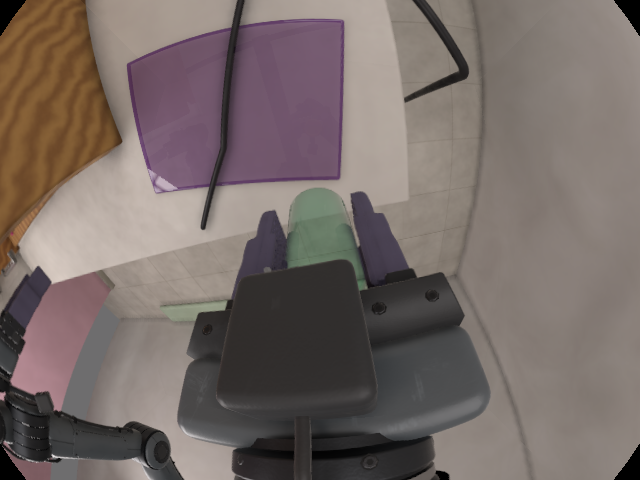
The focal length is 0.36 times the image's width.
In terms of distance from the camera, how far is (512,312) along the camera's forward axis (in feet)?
2.943

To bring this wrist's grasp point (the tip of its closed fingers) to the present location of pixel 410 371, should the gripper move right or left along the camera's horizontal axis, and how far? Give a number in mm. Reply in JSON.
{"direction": "right", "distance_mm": 25}

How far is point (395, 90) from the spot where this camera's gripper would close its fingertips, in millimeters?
218

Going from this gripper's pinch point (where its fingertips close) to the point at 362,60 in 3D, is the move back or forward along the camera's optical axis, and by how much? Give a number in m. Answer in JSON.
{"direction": "forward", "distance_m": 0.057}

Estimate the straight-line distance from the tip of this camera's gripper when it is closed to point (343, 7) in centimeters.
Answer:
26.0

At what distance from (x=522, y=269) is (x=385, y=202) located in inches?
40.58

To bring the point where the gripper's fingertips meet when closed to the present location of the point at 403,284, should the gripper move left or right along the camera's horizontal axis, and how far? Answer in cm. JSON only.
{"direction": "right", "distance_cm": 3.0}

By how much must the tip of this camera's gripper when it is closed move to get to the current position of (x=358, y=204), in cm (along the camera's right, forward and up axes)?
(2.5, -2.4, 0.6)

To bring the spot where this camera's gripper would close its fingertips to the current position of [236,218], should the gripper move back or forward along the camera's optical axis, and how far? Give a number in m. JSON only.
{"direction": "forward", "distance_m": 0.194}

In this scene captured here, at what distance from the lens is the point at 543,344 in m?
0.619

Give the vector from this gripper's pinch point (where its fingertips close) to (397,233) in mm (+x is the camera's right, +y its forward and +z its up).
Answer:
(472, 1175, 24)

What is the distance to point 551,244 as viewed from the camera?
23.43 inches

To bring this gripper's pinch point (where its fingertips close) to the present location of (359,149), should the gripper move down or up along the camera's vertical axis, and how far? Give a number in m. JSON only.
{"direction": "up", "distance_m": 0.108}

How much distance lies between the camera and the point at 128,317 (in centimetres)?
196.2

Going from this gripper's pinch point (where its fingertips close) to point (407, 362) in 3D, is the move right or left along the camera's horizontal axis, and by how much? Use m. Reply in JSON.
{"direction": "right", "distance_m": 0.025}

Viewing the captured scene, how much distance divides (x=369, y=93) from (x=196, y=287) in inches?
70.03

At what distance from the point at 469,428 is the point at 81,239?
1834 mm

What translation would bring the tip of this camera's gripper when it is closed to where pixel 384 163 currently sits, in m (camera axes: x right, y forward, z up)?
(0.094, 0.147, 0.094)

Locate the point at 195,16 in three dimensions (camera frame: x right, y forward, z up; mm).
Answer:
(-155, 154, 278)

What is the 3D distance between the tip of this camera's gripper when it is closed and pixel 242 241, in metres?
1.251
